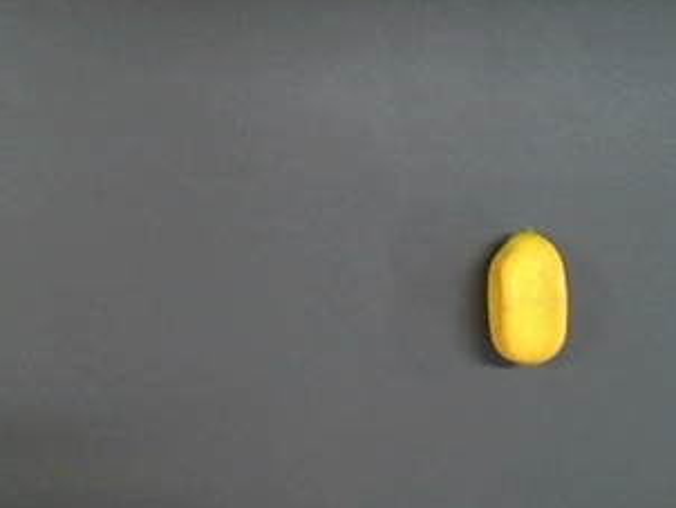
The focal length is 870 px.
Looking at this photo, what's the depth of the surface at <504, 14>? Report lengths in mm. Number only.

596

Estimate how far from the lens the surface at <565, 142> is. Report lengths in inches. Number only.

23.9

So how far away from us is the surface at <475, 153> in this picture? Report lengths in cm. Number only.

60.0

